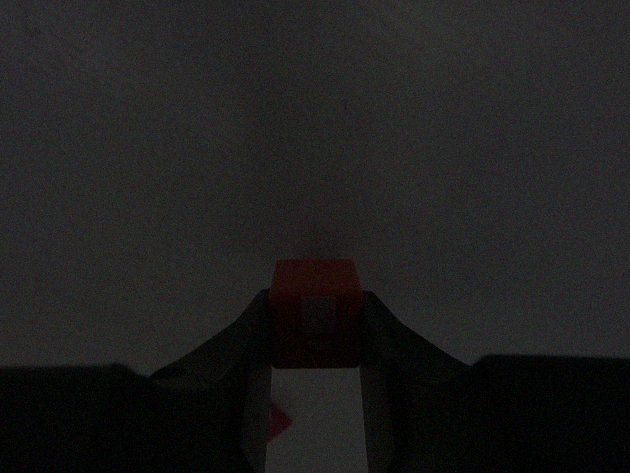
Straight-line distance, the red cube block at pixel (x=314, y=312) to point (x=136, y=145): 88mm.
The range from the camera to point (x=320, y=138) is 140mm.
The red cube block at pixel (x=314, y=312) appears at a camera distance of 122mm.
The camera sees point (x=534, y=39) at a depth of 125mm.
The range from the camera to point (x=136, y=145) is 139mm.
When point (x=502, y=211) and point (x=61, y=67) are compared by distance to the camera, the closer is point (x=61, y=67).
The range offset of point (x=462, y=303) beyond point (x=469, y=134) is 43mm.
